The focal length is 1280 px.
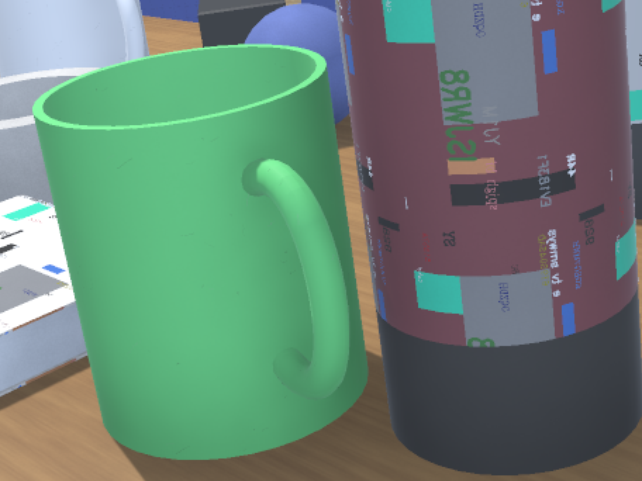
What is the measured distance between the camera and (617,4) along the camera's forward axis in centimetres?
32.1

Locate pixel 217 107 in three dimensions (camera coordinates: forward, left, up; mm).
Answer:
(428, 35, 44)

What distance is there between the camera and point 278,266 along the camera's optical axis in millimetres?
365

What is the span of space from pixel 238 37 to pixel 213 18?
0.018 m

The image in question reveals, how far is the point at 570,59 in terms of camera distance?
1.021 feet

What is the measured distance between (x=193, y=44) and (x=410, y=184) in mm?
606

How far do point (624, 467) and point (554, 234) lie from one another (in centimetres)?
7.1

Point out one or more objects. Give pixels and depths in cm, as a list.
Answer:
- mug [207, 246]: 35.6 cm

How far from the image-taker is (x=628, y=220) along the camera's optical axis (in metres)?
0.343

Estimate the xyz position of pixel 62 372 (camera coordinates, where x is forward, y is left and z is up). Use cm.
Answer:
(44.9, 9.0, -4.6)

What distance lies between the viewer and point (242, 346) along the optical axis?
36.8cm

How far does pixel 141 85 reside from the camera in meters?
0.421

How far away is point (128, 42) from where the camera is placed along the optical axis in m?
0.709

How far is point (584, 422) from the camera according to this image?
34.8 centimetres
